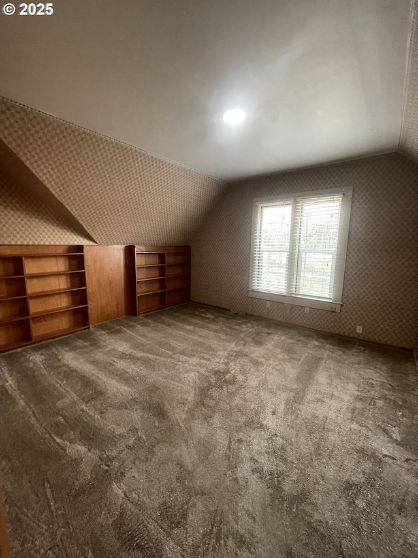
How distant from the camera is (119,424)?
172 cm

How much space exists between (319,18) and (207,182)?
2838 mm

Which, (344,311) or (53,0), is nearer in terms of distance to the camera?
(53,0)

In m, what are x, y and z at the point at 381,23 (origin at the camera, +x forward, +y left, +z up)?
(1.17, -0.92, 1.35)

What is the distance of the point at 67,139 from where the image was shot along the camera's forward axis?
87.2 inches

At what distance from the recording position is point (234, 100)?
5.85ft

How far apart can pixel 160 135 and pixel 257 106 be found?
1.03m

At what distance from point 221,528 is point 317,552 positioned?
1.45 feet

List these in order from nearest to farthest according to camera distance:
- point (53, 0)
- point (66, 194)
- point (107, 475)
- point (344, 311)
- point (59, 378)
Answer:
point (53, 0), point (107, 475), point (59, 378), point (66, 194), point (344, 311)

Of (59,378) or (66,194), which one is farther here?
(66,194)

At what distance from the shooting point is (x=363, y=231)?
120 inches

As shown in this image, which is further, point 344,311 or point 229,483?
point 344,311

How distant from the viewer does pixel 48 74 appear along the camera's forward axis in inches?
59.4

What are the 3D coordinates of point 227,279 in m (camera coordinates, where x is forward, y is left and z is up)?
(4.64, -0.39, -0.01)

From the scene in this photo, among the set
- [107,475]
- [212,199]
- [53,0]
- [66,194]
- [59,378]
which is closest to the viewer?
[53,0]

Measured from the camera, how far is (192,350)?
2938mm

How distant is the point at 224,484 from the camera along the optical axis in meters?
1.29

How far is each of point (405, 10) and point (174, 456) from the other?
281 centimetres

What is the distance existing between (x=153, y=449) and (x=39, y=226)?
3.12 metres

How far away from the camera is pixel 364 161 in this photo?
2.98 meters

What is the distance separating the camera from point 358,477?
134 cm

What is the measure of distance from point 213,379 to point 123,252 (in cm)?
292

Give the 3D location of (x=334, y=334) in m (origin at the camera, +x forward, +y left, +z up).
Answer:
(3.41, -1.94, -0.86)
